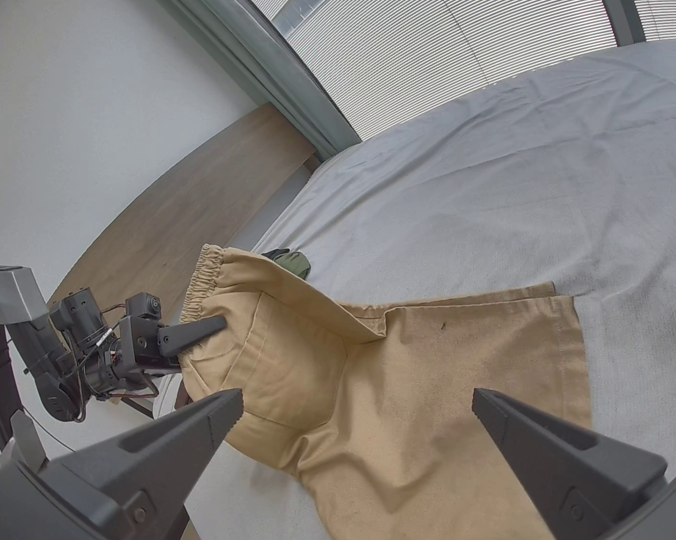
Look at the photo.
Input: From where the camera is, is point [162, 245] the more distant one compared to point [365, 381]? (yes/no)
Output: yes
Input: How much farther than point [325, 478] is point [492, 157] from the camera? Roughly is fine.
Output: 18 centimeters behind.
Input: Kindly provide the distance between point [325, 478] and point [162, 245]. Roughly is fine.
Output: The distance is about 94 centimeters.
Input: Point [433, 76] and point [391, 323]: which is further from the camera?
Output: Point [433, 76] sits farther back.
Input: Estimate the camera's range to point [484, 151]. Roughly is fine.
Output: Point [484, 151] sits about 42 centimeters away.
